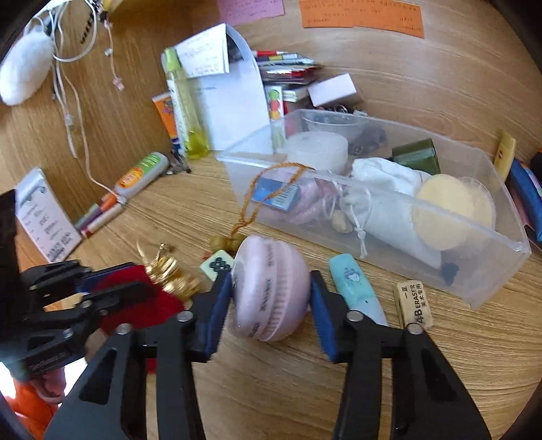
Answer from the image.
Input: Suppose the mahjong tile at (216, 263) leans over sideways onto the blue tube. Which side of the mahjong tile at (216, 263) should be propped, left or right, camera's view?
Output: Right.
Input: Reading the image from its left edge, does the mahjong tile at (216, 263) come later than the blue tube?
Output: No.
